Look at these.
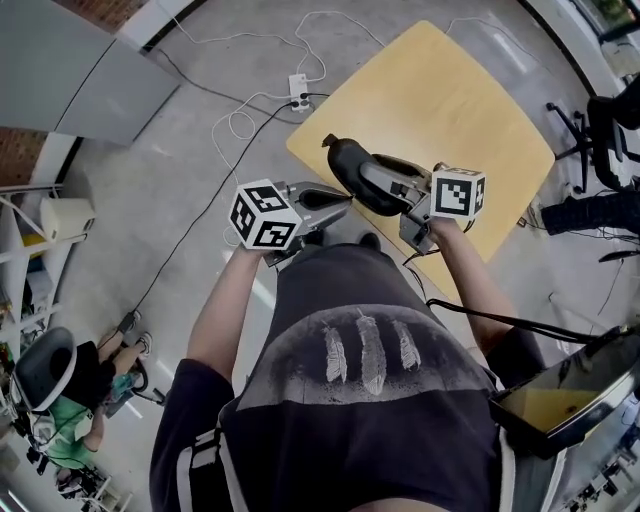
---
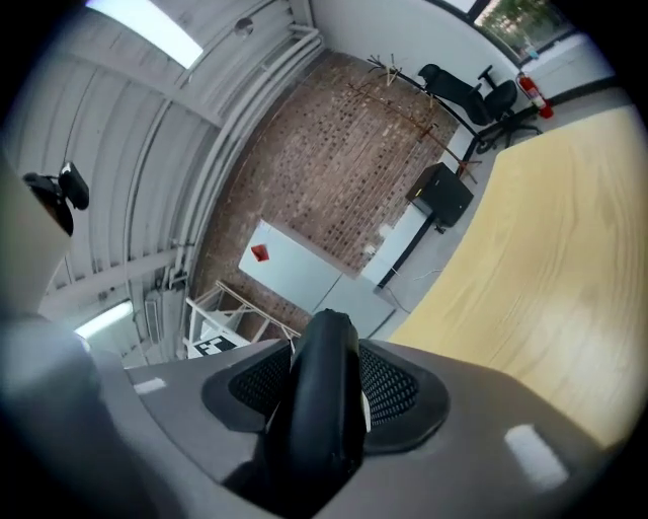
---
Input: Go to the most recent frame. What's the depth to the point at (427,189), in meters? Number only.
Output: 1.11
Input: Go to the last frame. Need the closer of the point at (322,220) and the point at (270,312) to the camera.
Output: point at (322,220)
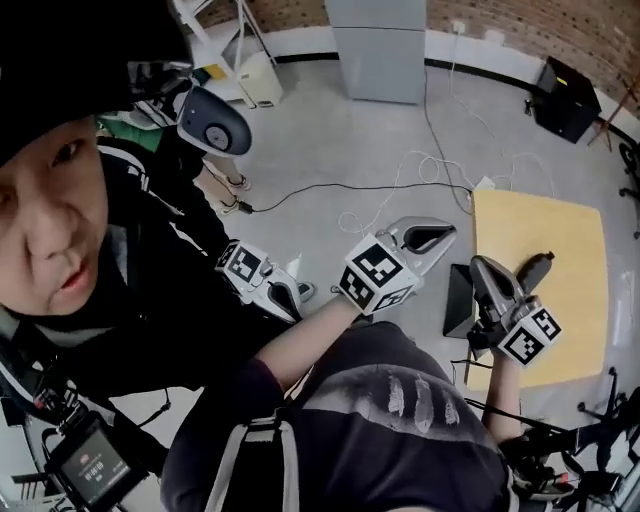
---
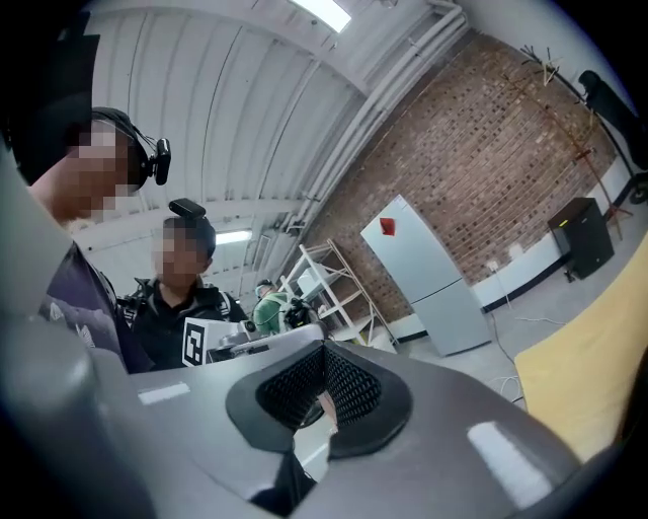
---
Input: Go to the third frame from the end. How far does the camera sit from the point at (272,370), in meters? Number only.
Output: 0.08
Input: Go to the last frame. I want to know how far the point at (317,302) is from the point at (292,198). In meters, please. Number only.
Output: 2.00
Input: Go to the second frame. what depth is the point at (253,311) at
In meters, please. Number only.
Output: 2.13
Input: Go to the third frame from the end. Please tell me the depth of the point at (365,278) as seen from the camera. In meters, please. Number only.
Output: 1.82
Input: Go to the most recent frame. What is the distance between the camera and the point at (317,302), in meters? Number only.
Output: 3.03
